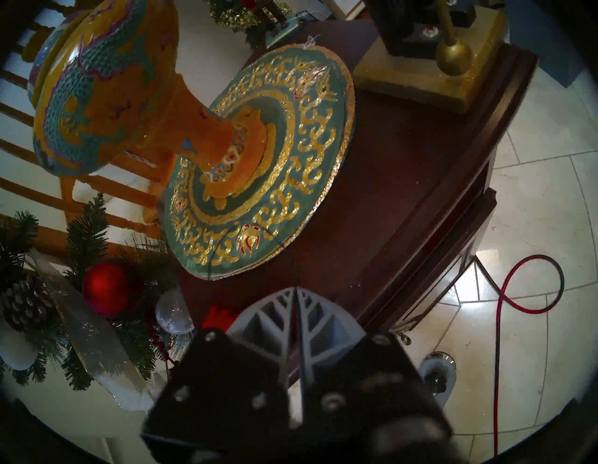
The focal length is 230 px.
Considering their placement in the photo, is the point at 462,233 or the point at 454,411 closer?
the point at 462,233

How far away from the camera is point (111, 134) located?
111 millimetres

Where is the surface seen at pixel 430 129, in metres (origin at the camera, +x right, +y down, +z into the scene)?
(0.077, -0.057, 0.120)

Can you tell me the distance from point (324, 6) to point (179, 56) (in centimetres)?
68.0

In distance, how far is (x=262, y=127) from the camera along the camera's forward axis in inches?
8.18

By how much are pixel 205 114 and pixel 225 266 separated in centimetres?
12.4

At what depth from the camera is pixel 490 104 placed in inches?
3.97

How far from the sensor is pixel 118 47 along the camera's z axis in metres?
0.083

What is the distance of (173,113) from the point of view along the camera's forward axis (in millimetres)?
151

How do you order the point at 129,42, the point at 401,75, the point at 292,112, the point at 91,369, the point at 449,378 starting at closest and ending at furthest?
1. the point at 129,42
2. the point at 401,75
3. the point at 292,112
4. the point at 91,369
5. the point at 449,378

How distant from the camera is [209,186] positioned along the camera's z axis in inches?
9.03

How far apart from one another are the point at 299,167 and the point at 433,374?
0.626m

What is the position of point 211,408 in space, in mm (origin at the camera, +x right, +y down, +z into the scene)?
(-20, 43, 49)

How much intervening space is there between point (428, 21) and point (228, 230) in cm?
20.3

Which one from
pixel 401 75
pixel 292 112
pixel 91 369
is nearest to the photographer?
pixel 401 75

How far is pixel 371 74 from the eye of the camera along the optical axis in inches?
5.43

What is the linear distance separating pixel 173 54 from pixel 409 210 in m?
0.172

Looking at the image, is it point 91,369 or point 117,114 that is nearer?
point 117,114

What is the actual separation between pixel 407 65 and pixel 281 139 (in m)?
0.106

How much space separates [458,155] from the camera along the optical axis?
10.8cm

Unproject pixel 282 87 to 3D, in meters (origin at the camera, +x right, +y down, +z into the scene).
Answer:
(-0.012, -0.138, 0.210)

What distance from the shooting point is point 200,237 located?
8.60 inches

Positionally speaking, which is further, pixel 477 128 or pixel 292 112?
pixel 292 112
